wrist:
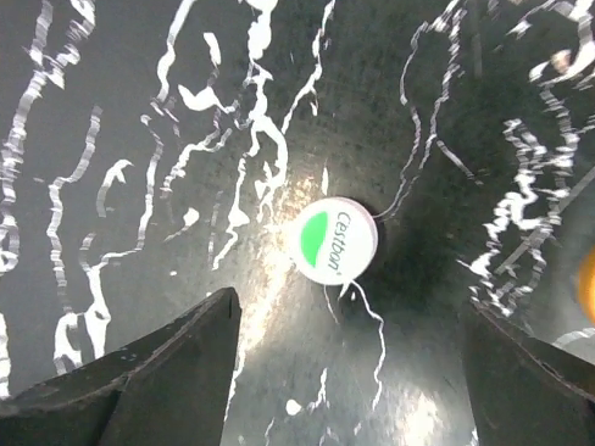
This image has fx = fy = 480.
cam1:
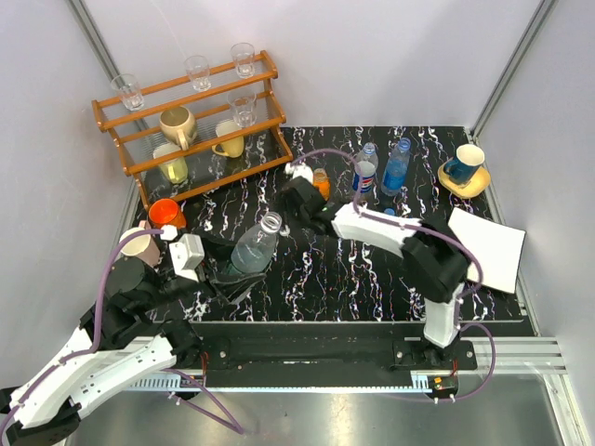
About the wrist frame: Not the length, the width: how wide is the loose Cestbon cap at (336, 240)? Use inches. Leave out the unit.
1.3
